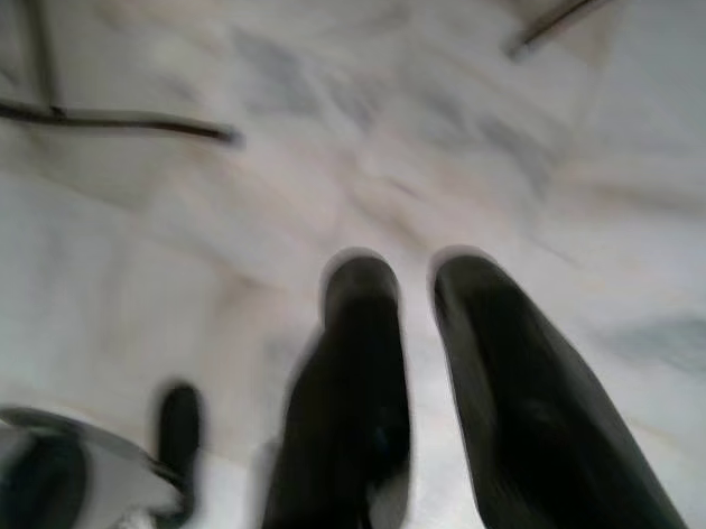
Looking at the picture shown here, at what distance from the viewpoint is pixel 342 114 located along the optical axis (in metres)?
0.69

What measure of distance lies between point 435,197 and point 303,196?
0.19 metres

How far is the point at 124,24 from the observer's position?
2.581 ft

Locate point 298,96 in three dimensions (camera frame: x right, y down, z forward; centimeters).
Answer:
(-8.3, -25.9, 69.7)

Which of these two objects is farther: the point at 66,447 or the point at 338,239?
the point at 338,239

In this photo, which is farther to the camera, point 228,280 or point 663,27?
point 663,27

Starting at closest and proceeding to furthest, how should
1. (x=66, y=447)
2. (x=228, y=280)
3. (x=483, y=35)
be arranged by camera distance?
1. (x=66, y=447)
2. (x=228, y=280)
3. (x=483, y=35)

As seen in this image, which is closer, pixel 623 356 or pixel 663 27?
pixel 623 356

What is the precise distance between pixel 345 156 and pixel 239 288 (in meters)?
0.25

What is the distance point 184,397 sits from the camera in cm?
59.7

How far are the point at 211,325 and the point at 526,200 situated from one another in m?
0.49

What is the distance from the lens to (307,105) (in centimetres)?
69.2

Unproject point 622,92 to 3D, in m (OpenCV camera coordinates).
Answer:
(0.443, -0.283, 0.735)

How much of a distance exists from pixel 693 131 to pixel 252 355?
0.79 metres

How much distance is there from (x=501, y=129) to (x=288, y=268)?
1.272ft

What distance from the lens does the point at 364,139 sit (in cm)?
67.7

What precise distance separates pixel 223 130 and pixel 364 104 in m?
0.22

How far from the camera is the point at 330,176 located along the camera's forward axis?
664 millimetres

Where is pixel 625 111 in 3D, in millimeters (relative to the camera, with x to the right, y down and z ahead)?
(446, -250, 731)

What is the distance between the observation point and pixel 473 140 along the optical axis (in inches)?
26.96

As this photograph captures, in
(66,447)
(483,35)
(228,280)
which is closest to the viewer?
(66,447)

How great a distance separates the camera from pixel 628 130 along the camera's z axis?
0.73m

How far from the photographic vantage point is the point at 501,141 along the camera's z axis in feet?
2.26
